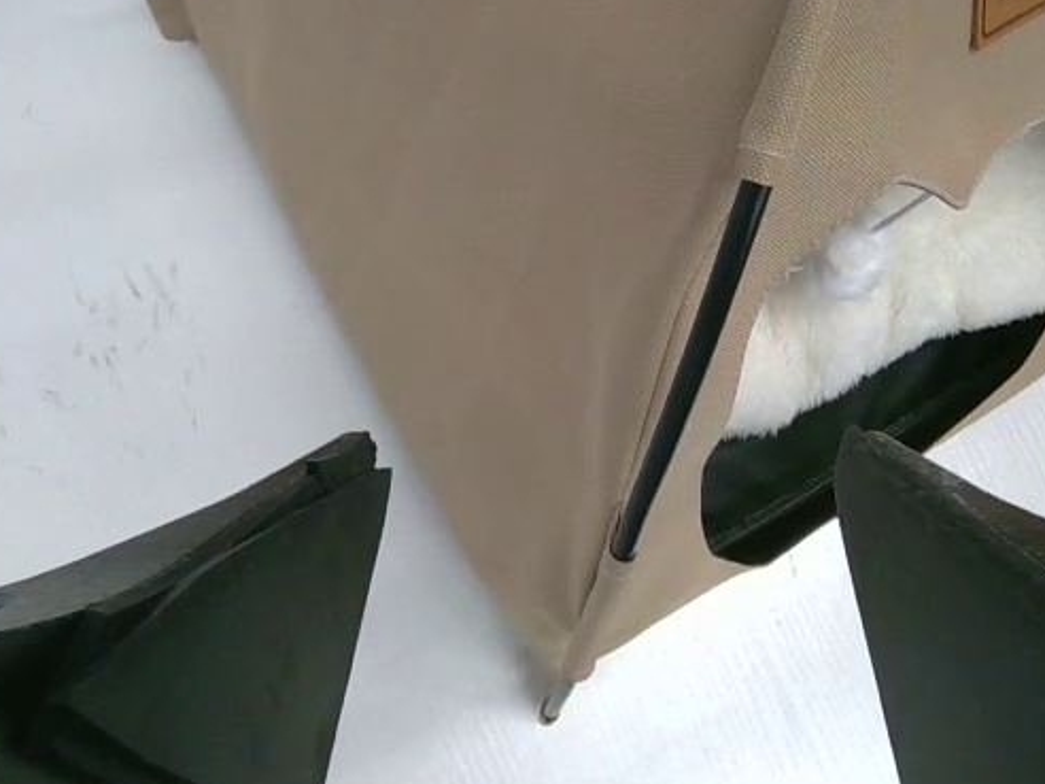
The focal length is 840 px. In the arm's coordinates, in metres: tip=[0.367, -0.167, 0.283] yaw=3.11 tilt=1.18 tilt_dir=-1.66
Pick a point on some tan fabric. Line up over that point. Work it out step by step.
Tan fabric: at (510, 58)
Going straight down, the gripper lands at: (571, 504)
Offset right in the image ≈ -0.021 m
Offset up in the image ≈ 0.106 m
Image right, in the arm's axes = (cos(yaw), sin(yaw)) = (cos(3.11), sin(3.11)) = (-1.000, 0.032)
Image up, in the arm's axes = (-sin(yaw), cos(yaw)) = (-0.032, -1.000)
Move = offset right × image right + offset up × image up = -0.021 × (-1.000, 0.032) + 0.106 × (-0.032, -1.000) = (0.018, -0.107) m
New position = tip + move = (0.367, -0.167) + (0.018, -0.107) = (0.385, -0.274) m
Length of the move = √(0.018² + (-0.107)²) = 0.109 m
Lined up before the move (within 0.02 m)? 0.109 ≥ 0.02, so no
